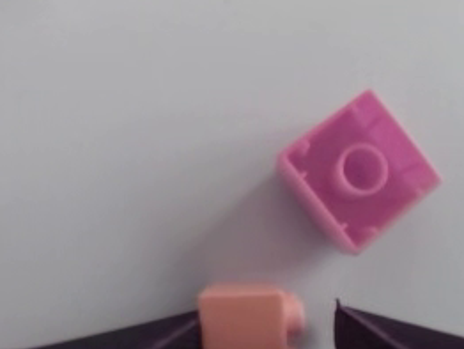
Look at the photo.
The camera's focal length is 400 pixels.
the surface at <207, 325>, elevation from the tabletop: 31 mm.
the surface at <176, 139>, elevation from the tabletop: 0 mm.
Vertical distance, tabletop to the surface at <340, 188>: 20 mm.
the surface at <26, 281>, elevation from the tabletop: 0 mm.
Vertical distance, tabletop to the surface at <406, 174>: 20 mm.
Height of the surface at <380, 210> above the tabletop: 19 mm.
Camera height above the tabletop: 119 mm.
